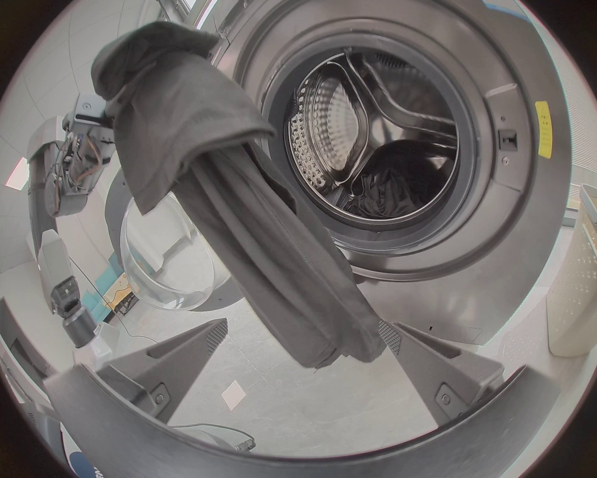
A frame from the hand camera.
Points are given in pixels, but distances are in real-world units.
**Question:** Please determine how far apart the point at x=360, y=107 and the point at x=377, y=224 are.
**Answer:** ~31.8 cm

**Question:** Am I right that the point at x=377, y=224 is closer to the camera than the point at x=307, y=375, or not? Return a boolean.
**Answer:** True

**Question:** Work out how far the point at x=386, y=301 is from the camera's viewpoint.
**Answer:** ~33.1 cm

**Question:** Using depth, how far is the point at x=285, y=162 from the point at x=307, y=375?
**Answer:** ~54.9 cm

**Question:** From where this photo was taken, how far away is the point at x=370, y=288?
**Answer:** ~33.7 cm

**Question:** At what distance from the camera does the point at x=285, y=162 appear?
**Answer:** ~29.6 cm

